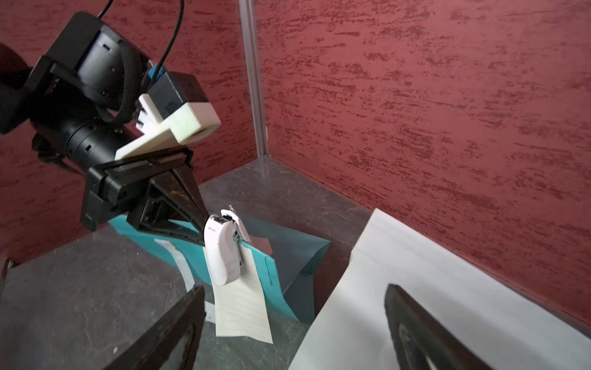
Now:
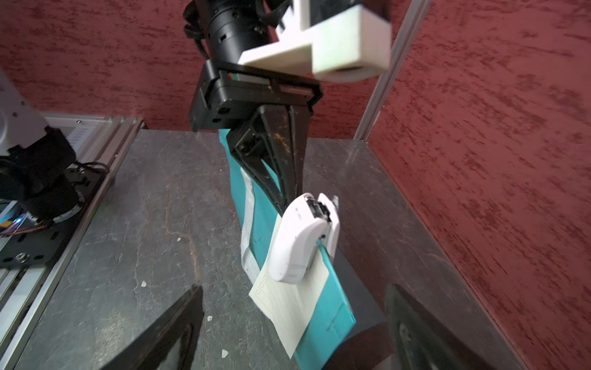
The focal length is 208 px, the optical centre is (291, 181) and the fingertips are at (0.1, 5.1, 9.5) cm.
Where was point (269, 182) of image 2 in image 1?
[184, 230]
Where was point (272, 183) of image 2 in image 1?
[186, 229]
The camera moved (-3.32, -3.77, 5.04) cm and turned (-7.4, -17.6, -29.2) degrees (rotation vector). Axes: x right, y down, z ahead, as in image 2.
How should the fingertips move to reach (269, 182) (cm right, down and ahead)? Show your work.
Same point in image 1: (184, 230)
Lens distortion: small, but non-square pixels can throw off triangulation
Estimated depth ≈ 17.2 cm
Right of the camera = (x − centre x) × depth ÷ focal length = (269 − 291) × 17.2 ÷ 208 = -1.8 cm
Down from the camera = (y − centre y) × depth ÷ focal length = (182 − 181) × 17.2 ÷ 208 = 0.1 cm
From the fingertips = (right, down, depth) − fingertips = (-1.8, 0.1, 17.2) − (0.1, 5.1, 9.5) = (-1.9, -5.0, 7.7) cm
Between the fingers? no
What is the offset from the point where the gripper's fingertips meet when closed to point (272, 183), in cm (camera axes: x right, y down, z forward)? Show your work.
Same point in image 1: (186, 229)
Lens distortion: small, but non-square pixels can throw off triangulation
Estimated depth ≈ 17.2 cm
Right of the camera = (x − centre x) × depth ÷ focal length = (272 − 291) × 17.2 ÷ 208 = -1.6 cm
Down from the camera = (y − centre y) × depth ÷ focal length = (183 − 181) × 17.2 ÷ 208 = 0.2 cm
From the fingertips = (right, down, depth) − fingertips = (-1.6, 0.2, 17.2) − (0.1, 5.1, 9.5) = (-1.7, -4.9, 7.7) cm
Between the fingers? no
